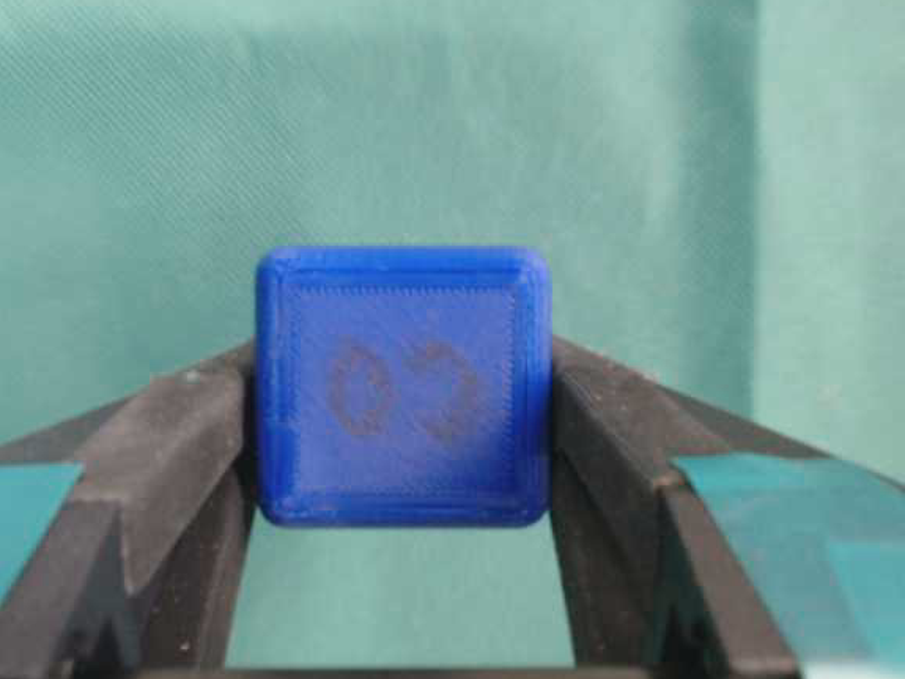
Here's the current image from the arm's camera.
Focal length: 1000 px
Q: The blue block width (inches)? Use a full sentence.
A: The blue block is approximately 1.5 inches in width.
